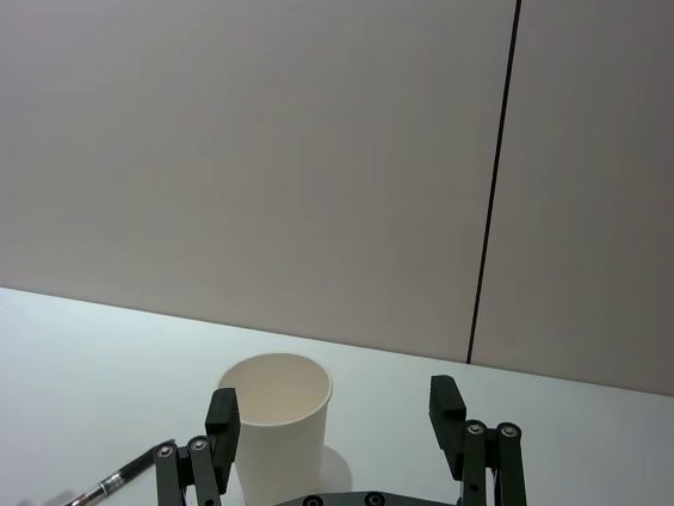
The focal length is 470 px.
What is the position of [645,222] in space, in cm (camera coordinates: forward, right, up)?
(45.9, 29.9, 2.9)

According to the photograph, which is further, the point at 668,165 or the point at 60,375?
the point at 60,375

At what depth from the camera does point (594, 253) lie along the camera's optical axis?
19.05 inches

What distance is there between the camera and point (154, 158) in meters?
0.585

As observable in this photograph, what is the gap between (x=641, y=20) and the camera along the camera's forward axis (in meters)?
0.400

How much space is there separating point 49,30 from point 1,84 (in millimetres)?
116

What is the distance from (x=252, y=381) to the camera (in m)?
0.389

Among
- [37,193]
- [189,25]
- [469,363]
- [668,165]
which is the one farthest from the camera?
[37,193]

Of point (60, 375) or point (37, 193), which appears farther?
point (37, 193)

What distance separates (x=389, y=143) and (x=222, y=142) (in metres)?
0.197

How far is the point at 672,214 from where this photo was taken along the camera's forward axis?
0.450 meters

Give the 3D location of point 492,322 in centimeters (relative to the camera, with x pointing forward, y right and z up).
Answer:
(54.5, 17.9, -8.1)

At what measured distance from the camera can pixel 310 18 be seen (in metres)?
0.471

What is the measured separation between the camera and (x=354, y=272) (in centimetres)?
57.0

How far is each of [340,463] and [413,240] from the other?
0.809 feet

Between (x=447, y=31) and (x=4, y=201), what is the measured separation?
660 millimetres

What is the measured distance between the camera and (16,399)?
1.689ft

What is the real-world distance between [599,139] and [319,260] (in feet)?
1.050

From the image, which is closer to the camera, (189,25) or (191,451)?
(191,451)

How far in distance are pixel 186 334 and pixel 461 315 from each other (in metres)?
0.360

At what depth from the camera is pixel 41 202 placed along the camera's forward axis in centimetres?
66.5

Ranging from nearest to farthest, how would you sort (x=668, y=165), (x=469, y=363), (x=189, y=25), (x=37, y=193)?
(x=668, y=165), (x=189, y=25), (x=469, y=363), (x=37, y=193)

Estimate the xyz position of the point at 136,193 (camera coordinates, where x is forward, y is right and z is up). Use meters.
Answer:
(0.614, -0.265, 0.078)
